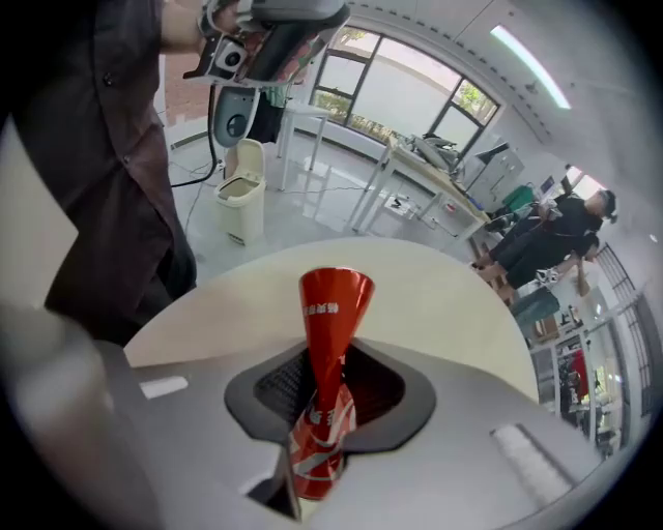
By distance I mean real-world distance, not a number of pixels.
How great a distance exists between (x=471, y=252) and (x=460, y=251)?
0.455 metres

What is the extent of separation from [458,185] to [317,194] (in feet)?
4.272

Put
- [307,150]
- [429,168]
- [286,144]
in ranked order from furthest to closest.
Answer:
[307,150] > [286,144] > [429,168]

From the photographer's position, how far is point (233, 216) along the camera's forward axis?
0.780m

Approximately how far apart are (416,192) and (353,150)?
5.174 ft

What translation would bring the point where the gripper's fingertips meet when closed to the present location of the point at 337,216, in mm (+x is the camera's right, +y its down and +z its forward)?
(15, -465, 1345)

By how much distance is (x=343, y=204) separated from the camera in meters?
1.602

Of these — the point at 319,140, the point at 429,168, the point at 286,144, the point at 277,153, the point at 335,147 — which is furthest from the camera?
the point at 335,147

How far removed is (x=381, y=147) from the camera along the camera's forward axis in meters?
2.701

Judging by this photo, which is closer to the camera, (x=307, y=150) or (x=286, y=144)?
(x=286, y=144)

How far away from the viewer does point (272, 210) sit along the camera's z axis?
4.085ft

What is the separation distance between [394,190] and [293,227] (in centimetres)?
188.7

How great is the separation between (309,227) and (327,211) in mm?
303

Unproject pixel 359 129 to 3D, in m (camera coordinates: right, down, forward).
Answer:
(0.506, -2.796, 2.756)

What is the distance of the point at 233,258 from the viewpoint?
926 mm

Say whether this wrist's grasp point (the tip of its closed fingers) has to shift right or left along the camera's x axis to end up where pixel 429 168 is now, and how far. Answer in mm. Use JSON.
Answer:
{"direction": "right", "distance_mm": 630}

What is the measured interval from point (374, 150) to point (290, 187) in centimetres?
236.0

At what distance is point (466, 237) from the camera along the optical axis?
3.705ft

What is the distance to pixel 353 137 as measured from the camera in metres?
2.707

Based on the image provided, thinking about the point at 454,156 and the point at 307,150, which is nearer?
the point at 454,156

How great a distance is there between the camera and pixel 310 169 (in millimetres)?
1869

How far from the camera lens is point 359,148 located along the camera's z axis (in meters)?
2.846

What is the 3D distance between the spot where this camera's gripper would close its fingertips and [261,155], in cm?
91.3

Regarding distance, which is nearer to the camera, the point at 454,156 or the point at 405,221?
the point at 454,156

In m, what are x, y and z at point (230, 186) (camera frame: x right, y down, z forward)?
(-0.617, -0.428, 0.758)

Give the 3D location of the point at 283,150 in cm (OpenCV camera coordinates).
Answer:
(-43.9, -90.9, 110.2)
